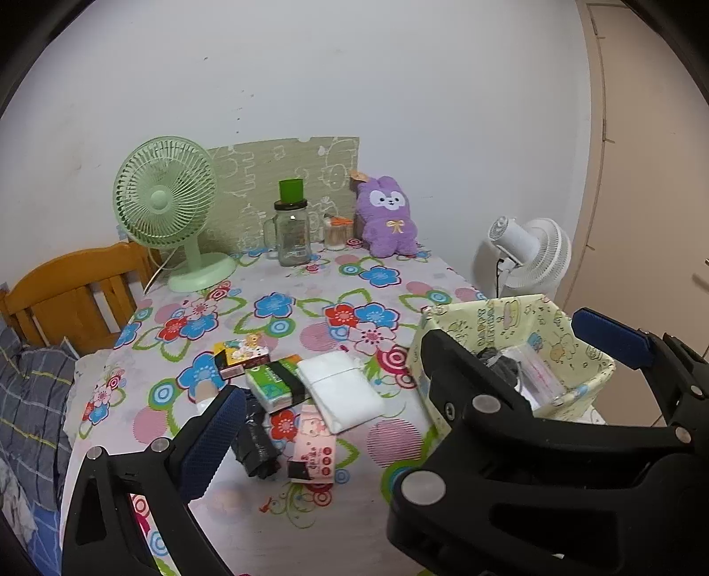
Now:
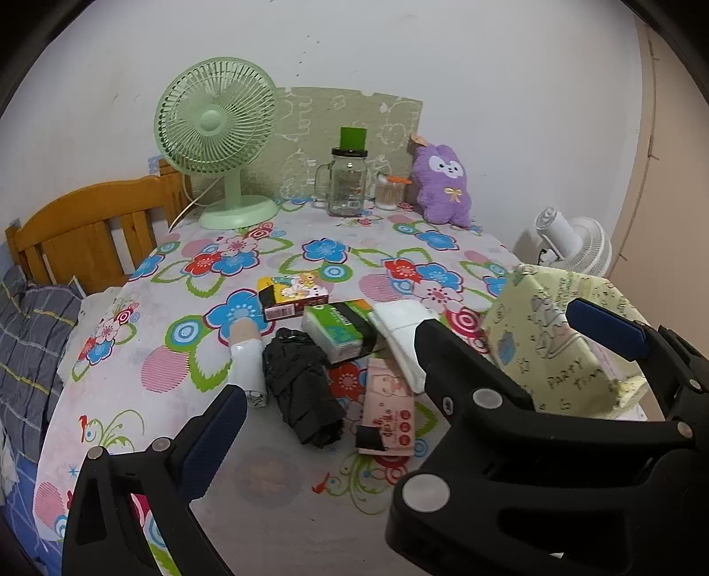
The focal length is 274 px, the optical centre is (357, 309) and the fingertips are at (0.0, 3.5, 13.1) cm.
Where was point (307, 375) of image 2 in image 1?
[251, 422]
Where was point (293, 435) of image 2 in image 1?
[242, 470]
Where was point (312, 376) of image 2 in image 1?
[255, 423]
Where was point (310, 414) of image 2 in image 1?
[253, 452]
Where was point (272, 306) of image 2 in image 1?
[225, 368]
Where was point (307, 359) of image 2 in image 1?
[251, 410]
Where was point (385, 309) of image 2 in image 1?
[307, 365]
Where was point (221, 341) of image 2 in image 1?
[190, 399]
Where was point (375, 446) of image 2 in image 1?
[303, 476]
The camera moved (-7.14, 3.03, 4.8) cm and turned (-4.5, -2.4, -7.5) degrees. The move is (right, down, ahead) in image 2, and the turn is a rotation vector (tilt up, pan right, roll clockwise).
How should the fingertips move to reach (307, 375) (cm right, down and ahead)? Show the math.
Match in image 1: (251, 422)
Lens distortion: too large to triangulate
Depth: about 18.9 cm
Right of the camera: about -3.6 cm
Down from the camera: about 4.6 cm
From the fingertips = (right, down, depth) - fingertips = (-3.6, 4.6, 18.9) - (0.0, 3.5, 13.1) = (-3.6, 1.1, 5.8) cm
Would the fingertips close on that exact spot? no
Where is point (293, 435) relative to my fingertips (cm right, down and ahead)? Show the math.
Match in image 1: (242, 470)
Lens distortion: too large to triangulate
Depth: about 18.5 cm
Right of the camera: about -4.8 cm
Down from the camera: about 9.4 cm
From the fingertips = (right, down, depth) - fingertips = (-4.8, 9.4, 18.5) - (0.0, 3.5, 13.1) = (-4.8, 5.9, 5.4) cm
Would the fingertips close on that exact spot? no
